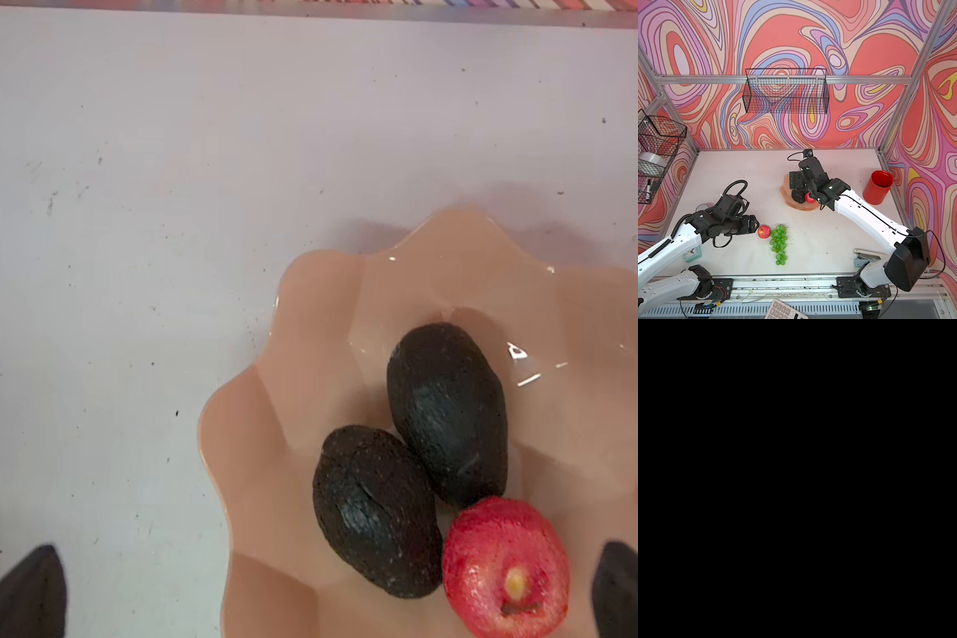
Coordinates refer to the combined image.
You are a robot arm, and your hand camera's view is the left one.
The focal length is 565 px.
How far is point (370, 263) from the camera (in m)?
0.333
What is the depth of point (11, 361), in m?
0.408
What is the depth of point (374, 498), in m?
0.265
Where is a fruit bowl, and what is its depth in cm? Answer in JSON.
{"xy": [635, 449], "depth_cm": 28.3}
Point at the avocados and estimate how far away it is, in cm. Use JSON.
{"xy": [450, 416], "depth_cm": 28.0}
